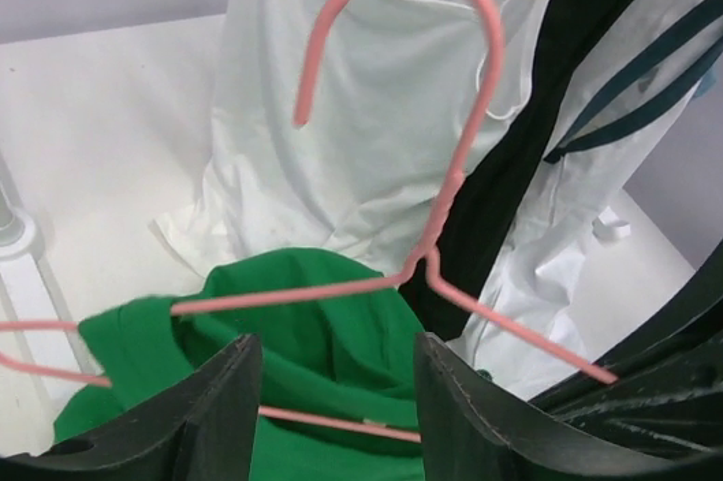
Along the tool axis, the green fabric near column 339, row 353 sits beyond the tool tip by 15.6 centimetres.
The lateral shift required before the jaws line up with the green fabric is 0.3 centimetres to the right.
